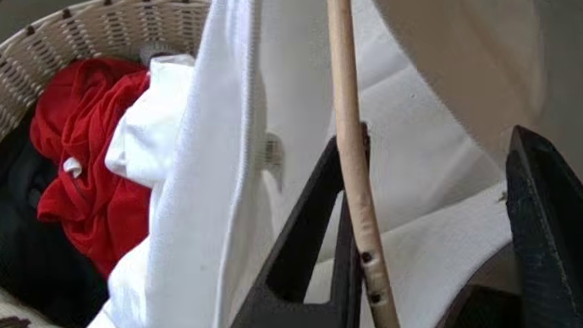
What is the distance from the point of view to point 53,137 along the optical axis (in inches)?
22.06

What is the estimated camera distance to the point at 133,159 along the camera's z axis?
49.5 cm

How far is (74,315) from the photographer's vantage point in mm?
538

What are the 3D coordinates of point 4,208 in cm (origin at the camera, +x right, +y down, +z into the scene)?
(-25.6, 4.0, 55.1)

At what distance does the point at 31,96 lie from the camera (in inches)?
25.16

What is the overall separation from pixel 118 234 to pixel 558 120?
0.87m

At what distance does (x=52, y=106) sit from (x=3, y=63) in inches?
2.37

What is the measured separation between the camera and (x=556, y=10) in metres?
1.19

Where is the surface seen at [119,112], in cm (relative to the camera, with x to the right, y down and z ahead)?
(-15.6, -4.8, 54.8)

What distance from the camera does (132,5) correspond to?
0.63m

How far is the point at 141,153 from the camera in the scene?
49.4 cm

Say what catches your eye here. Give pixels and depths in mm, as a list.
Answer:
- black garment (10, 243): 531 mm

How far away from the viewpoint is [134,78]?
1.975ft
